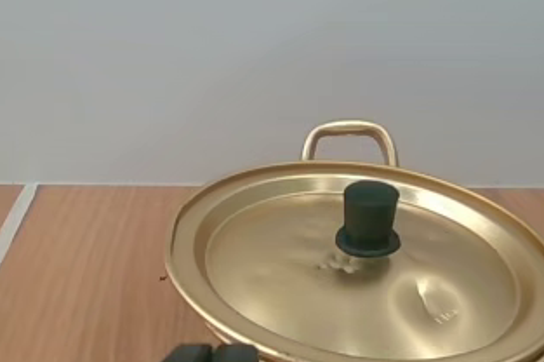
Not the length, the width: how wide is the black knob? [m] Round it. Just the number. 0.02
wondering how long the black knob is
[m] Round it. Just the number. 0.03
